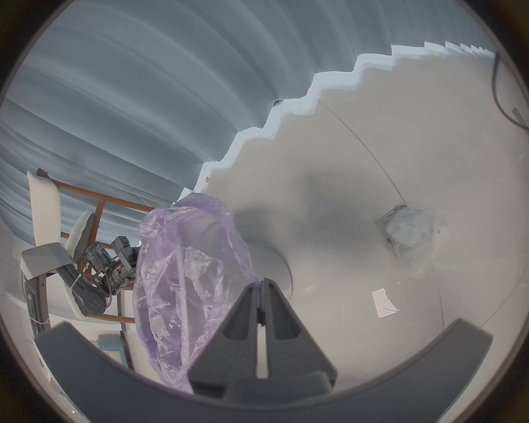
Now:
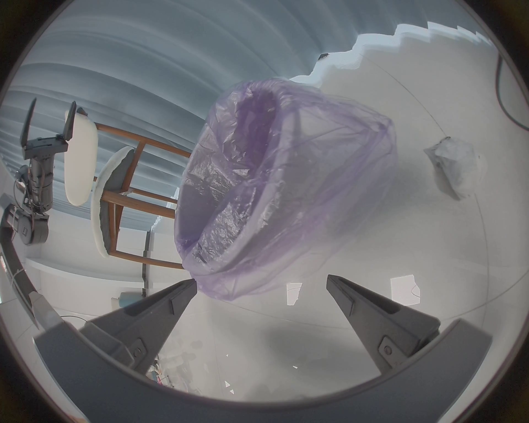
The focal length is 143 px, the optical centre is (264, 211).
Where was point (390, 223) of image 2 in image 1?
[336, 300]
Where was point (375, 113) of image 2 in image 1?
[325, 177]
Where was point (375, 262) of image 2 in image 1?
[324, 333]
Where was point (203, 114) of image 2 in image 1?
[160, 170]
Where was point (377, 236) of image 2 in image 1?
[324, 312]
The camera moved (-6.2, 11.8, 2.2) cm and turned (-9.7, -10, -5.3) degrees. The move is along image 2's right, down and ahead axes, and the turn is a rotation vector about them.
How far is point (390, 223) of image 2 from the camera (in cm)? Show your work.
Same point in image 1: (336, 300)
Lens distortion: too large to triangulate
Depth ≈ 19.6 cm
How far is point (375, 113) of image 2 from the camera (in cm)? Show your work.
Same point in image 1: (325, 177)
Lens distortion: too large to triangulate
Depth ≈ 23.5 cm
